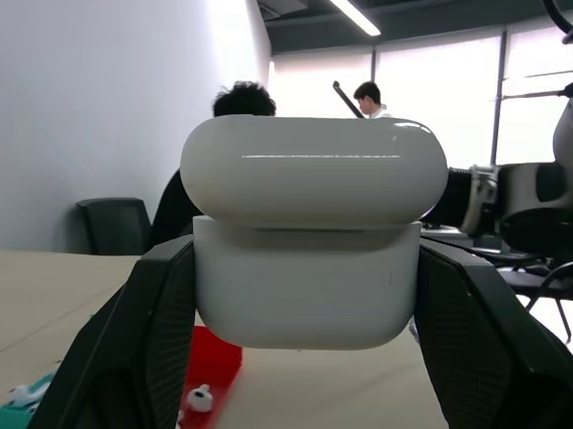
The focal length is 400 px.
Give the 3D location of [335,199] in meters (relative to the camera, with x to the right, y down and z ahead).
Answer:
(0.009, -0.003, 0.074)

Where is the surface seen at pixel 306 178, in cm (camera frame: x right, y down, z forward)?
(0.4, -0.7, 7.2)

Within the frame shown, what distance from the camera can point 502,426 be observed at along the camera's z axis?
6.2cm

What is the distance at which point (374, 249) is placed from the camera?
3.26 inches

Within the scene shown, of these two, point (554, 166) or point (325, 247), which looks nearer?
point (325, 247)

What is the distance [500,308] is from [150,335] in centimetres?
5.7

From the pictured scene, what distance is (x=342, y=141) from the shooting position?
0.075 m

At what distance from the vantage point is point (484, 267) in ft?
0.246

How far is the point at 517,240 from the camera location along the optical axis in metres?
0.338

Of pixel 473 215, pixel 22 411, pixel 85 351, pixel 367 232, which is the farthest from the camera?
pixel 473 215

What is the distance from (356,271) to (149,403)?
0.046 metres

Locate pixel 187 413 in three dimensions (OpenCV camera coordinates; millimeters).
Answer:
(-75, 150, 292)

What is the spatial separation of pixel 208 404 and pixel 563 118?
0.350 meters

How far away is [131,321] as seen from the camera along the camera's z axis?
0.206 feet

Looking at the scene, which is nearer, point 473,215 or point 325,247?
point 325,247

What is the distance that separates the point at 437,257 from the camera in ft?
0.272

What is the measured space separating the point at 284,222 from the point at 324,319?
0.080ft

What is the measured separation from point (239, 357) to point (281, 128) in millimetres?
305

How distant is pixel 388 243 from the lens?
8.3 centimetres

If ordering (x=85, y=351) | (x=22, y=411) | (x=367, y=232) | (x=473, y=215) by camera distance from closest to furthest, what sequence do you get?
(x=85, y=351)
(x=367, y=232)
(x=22, y=411)
(x=473, y=215)

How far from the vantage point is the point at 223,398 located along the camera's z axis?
31.8 centimetres

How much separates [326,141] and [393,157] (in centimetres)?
1.2
